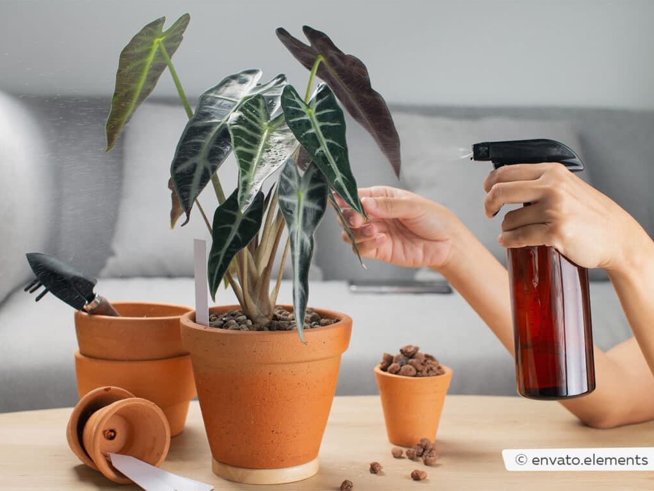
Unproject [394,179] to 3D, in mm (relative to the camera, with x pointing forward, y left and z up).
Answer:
(1442, -148, 146)

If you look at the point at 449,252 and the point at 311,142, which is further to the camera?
the point at 449,252

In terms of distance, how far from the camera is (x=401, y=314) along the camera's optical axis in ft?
4.71

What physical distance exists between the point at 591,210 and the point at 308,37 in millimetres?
338

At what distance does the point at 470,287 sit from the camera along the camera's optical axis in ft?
2.82

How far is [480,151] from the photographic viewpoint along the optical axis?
594mm

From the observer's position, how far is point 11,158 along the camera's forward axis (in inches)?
47.3

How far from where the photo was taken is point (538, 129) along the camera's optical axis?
1525mm

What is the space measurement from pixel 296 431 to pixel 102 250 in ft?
2.56

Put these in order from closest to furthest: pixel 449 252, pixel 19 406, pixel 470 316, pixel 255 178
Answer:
pixel 255 178 < pixel 449 252 < pixel 19 406 < pixel 470 316

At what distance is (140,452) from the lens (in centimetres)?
61

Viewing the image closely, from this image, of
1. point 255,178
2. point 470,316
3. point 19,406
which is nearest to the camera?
point 255,178

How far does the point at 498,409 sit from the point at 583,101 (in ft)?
3.25

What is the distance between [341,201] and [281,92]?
0.69ft

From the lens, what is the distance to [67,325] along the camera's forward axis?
49.1 inches

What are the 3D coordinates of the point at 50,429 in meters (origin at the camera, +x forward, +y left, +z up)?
(0.74, 0.32, -0.21)

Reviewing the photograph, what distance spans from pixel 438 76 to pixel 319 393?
0.97m

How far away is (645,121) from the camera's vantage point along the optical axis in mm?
1628

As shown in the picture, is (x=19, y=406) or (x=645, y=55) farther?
(x=645, y=55)

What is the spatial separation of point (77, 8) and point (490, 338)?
1.05 metres

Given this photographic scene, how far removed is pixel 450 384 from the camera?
1.37 meters

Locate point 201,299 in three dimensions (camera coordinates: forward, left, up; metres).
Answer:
(0.63, 0.12, -0.05)

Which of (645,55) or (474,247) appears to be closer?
(474,247)
